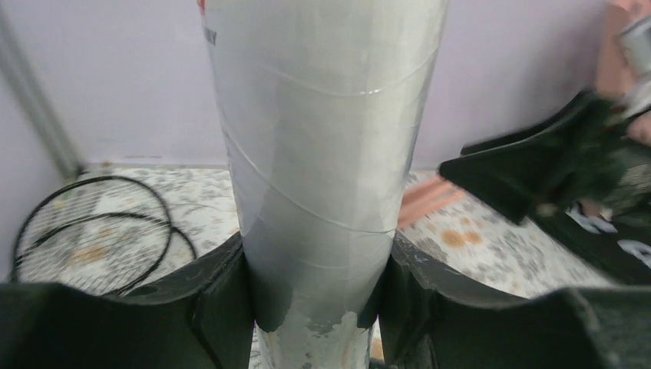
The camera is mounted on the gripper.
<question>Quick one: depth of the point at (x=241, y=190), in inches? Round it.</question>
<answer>Approximately 3 in.</answer>
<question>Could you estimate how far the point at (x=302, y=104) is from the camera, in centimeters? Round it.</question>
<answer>Maybe 6 cm.</answer>
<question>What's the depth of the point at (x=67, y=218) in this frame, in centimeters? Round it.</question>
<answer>Its depth is about 51 cm.</answer>
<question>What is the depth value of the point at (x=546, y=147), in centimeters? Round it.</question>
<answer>Looks like 23 cm.</answer>
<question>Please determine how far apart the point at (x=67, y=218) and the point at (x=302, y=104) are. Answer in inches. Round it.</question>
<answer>24 in or so.</answer>
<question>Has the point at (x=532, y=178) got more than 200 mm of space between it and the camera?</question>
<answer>yes</answer>
